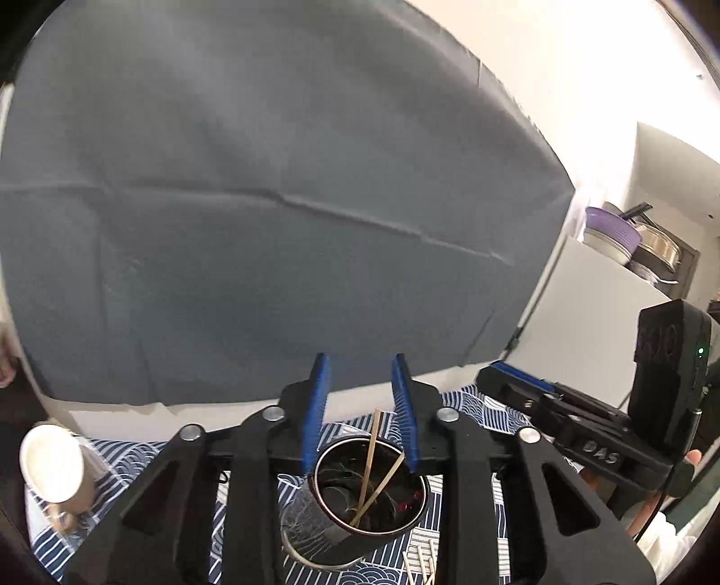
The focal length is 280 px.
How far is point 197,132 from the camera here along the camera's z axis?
191mm

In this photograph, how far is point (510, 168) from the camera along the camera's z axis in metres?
0.419

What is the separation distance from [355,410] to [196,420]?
0.279 metres

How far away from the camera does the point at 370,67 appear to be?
230 mm

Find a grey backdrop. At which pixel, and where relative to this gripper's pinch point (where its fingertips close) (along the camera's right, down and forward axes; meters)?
(269,202), offset (-0.092, -0.128, 0.133)

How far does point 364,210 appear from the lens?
0.324 m

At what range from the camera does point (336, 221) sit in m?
0.312

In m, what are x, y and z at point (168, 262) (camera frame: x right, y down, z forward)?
(-0.197, -0.033, 0.237)

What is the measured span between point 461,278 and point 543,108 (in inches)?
16.83

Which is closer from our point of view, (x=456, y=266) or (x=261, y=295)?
(x=261, y=295)

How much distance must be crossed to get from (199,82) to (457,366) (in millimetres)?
780

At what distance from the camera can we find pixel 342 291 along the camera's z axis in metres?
0.371

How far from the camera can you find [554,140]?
45.2cm

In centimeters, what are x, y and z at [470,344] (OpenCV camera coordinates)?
(28.8, 13.3, 66.7)

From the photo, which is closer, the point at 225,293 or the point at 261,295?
the point at 225,293

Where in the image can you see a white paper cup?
(54, 468)

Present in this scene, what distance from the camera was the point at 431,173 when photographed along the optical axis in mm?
343

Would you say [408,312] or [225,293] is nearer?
[225,293]

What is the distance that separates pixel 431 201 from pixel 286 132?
221 mm

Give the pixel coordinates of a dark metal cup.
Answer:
(355, 535)
